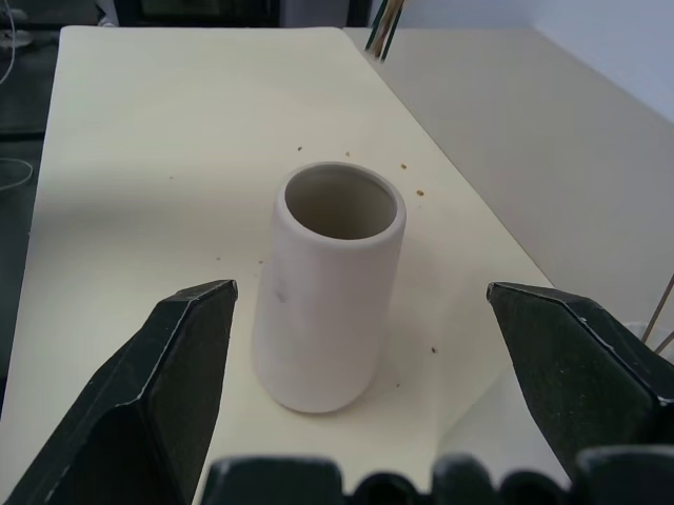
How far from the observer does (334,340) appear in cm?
19.7

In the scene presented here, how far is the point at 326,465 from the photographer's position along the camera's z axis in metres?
0.054

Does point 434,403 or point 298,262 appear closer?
point 298,262

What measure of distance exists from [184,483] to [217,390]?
2.2cm

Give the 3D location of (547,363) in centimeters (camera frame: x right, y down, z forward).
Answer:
(4.1, 2.2, 8.0)

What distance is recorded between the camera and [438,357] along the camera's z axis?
0.984ft

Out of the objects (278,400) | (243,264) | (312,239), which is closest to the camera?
(312,239)

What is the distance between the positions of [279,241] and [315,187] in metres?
0.034

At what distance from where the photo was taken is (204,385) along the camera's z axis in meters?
0.078

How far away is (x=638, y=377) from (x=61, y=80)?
23.68 inches

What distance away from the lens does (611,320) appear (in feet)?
0.232

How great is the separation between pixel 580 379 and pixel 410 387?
221 millimetres

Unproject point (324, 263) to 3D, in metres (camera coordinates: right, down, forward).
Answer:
(-0.003, 0.005, 0.173)

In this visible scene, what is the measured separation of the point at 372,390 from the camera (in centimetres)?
27.4

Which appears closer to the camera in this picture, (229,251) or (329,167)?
(329,167)

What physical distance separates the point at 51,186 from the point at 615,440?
42.9 cm

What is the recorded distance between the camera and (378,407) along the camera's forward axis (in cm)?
26.7

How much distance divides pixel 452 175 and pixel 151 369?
1.440ft

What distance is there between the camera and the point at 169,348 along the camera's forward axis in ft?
0.214

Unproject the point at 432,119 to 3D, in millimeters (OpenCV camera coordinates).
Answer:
(127, -169, 527)

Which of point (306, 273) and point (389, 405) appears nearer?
point (306, 273)

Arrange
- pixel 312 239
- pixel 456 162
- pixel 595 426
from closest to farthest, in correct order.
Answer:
pixel 595 426, pixel 312 239, pixel 456 162

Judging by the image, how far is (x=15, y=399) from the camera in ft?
0.785
